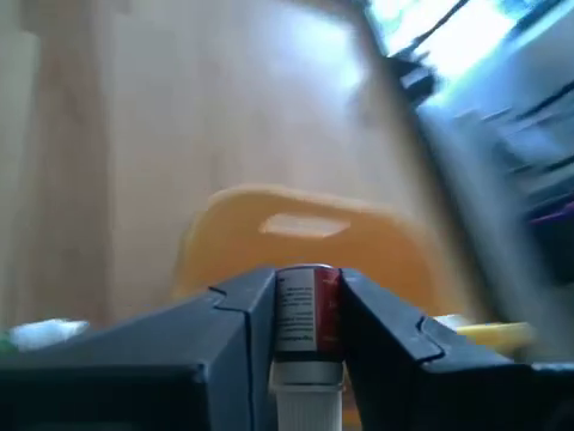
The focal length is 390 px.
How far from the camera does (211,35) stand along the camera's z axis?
0.33m

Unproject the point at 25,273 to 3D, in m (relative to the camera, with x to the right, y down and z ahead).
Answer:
(-0.117, 0.026, 0.167)

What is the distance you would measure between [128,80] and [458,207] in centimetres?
34.1

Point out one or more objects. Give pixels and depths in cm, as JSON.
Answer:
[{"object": "red-labelled food coloring bottle", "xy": [297, 314], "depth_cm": 9.1}]

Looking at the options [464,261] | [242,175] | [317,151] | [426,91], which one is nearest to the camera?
[242,175]

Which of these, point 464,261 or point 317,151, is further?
point 464,261

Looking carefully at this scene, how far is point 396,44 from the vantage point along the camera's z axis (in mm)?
509

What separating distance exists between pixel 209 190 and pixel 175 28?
0.482 feet

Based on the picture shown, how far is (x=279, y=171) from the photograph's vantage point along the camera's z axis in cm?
29.8

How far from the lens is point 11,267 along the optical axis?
0.541 feet

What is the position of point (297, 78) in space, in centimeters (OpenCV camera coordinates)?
(0.9, -13.1, 37.3)

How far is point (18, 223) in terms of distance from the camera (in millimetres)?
175

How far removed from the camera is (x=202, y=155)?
0.855ft

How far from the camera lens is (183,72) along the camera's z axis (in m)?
0.29

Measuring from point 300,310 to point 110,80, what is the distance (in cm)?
21.9

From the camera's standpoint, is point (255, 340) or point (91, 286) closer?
point (255, 340)

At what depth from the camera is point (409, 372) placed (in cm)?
6.1

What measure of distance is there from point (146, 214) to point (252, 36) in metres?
0.23
